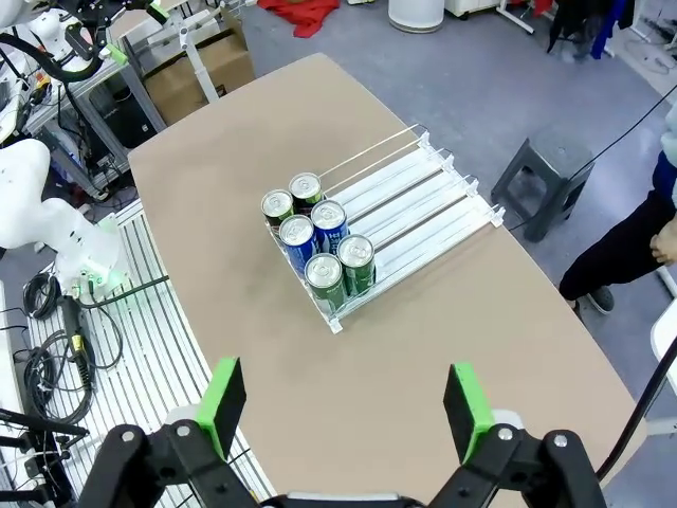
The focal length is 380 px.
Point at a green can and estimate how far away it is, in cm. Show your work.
Pixel: (355, 249)
Edges: (344, 267), (373, 259)
Size in the image = sqrt((373 - 344)**2 + (267 - 259)**2) = 30 px
Actual size ~ 4.2 cm
Distance = focal length * actual size / size in the image = 380 * 4.2 / 30 = 53.2 cm
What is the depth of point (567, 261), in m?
1.553
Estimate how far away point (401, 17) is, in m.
2.164
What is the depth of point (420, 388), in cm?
57.3
